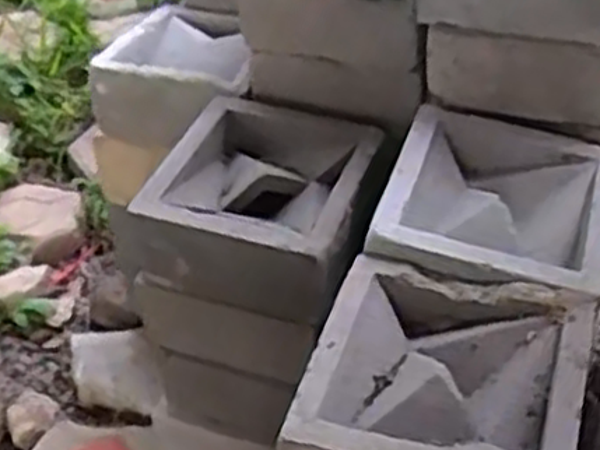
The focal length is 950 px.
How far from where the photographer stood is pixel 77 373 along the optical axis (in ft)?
4.265

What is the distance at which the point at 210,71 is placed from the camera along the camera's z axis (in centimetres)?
108.9

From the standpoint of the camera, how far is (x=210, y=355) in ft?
3.343

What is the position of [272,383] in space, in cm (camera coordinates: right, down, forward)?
(-2.9, 16.8, 100.7)

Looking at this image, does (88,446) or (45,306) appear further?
(45,306)

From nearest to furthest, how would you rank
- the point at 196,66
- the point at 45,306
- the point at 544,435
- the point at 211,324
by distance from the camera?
the point at 544,435 < the point at 211,324 < the point at 196,66 < the point at 45,306

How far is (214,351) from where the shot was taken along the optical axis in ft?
3.314

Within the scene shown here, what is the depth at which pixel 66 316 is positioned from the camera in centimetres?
140.7

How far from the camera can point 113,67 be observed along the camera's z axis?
43.66 inches

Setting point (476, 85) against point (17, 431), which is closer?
point (476, 85)

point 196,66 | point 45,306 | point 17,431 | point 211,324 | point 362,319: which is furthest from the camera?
point 45,306

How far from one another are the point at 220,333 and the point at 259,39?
32.2 centimetres

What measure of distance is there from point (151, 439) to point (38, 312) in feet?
1.042

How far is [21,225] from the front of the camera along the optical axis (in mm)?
1594

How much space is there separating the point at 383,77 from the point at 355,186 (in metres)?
0.126

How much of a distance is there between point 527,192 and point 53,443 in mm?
689

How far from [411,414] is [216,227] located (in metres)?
0.281

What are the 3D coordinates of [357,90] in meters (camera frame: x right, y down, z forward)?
(0.062, -0.144, 1.010)

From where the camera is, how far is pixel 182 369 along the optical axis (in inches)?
41.52

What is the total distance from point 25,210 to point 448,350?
3.417 ft

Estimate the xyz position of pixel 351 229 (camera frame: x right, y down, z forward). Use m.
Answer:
(0.048, 0.005, 0.872)

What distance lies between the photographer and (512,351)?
737 mm

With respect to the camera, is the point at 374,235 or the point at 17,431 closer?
the point at 374,235
